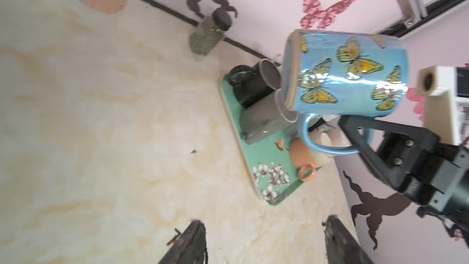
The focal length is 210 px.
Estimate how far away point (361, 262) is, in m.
0.07
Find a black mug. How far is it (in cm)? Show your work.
Pixel: (256, 81)
Endpoints: (233, 92), (275, 66)
Apparent span = √((275 - 233)² + (92 - 66)²) = 49 px
Actual span ≈ 11.7 cm
Depth = focal length · actual span / apparent span = 210 · 11.7 / 49 = 50.1 cm
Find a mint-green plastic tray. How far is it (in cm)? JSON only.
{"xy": [271, 169], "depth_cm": 52.1}
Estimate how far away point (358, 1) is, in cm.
65.3
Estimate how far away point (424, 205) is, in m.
0.20
